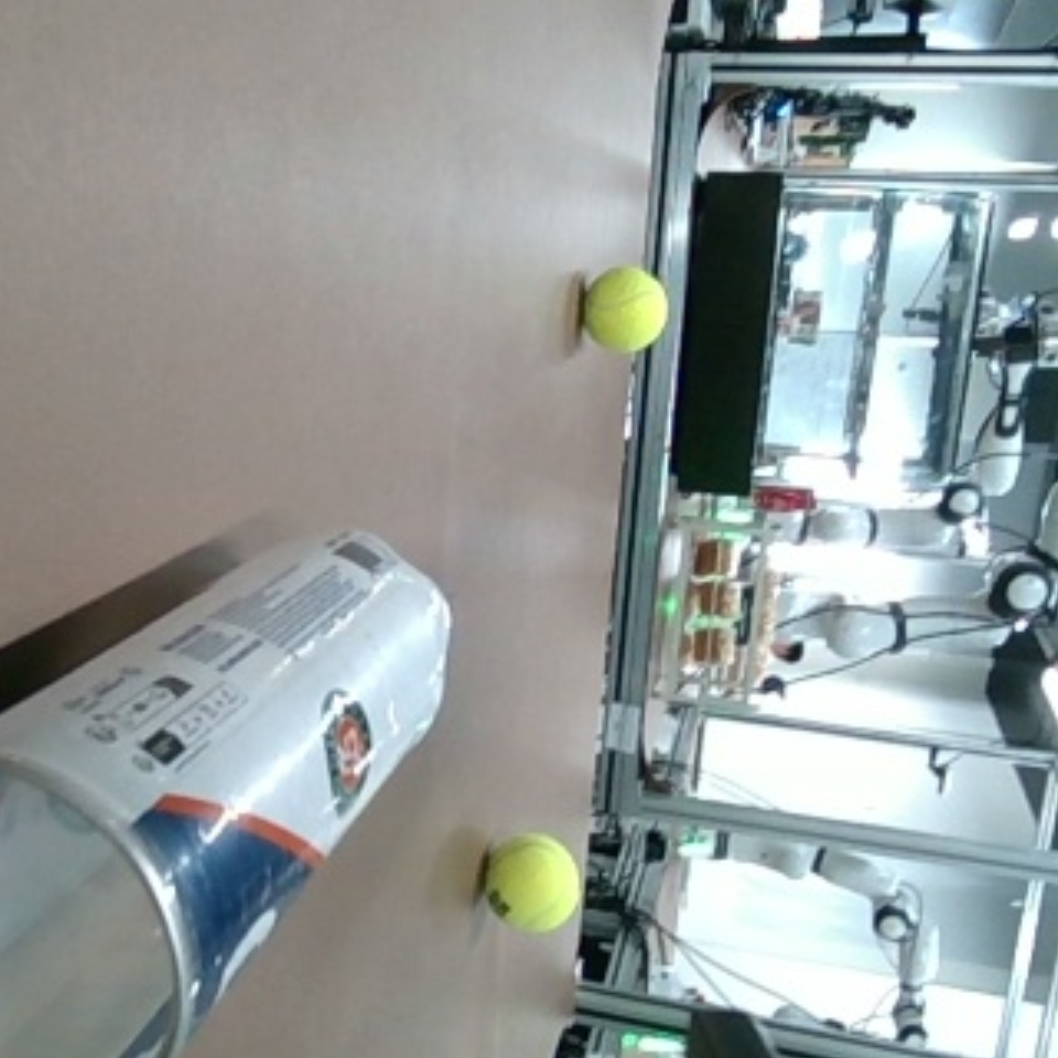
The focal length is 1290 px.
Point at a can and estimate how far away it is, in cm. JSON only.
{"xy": [54, 953], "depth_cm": 26.7}
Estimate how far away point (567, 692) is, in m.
1.189
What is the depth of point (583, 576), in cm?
122.6
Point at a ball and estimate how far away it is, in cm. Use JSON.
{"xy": [530, 871], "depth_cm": 87.9}
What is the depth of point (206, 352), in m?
0.370
